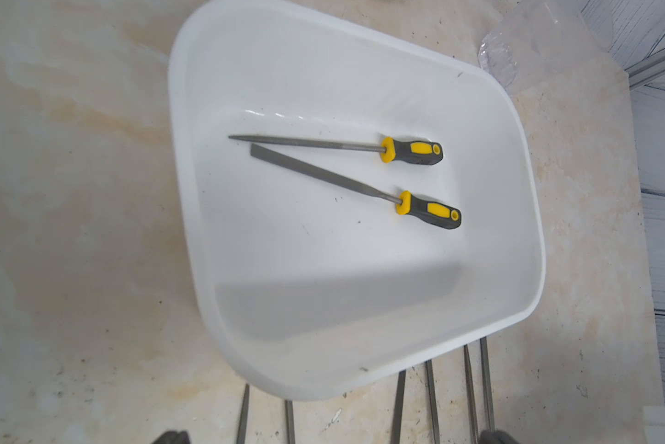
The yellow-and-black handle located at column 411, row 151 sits eight inches from the gripper's fingertips.
